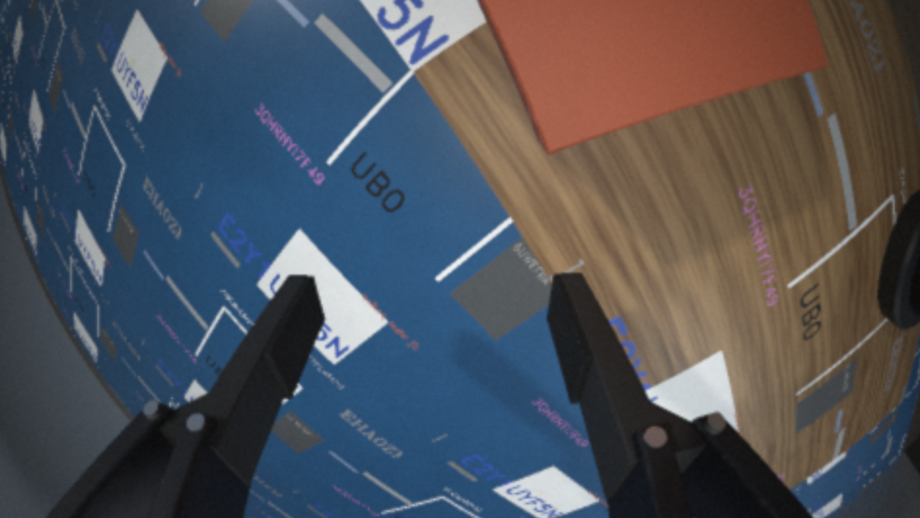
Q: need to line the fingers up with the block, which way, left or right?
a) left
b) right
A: b) right
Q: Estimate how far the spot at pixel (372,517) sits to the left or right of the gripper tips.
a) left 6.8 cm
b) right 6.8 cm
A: a) left 6.8 cm
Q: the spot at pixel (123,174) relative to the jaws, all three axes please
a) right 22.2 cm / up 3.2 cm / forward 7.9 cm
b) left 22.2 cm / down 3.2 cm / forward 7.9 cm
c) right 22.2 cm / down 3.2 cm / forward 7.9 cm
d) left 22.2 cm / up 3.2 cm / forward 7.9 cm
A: d) left 22.2 cm / up 3.2 cm / forward 7.9 cm
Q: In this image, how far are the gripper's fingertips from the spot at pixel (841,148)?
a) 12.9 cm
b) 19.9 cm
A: b) 19.9 cm
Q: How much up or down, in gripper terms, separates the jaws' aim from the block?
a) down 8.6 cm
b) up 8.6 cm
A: b) up 8.6 cm
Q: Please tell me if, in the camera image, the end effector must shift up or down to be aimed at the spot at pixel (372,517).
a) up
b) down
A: b) down
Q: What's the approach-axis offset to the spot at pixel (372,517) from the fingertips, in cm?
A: 1.1 cm
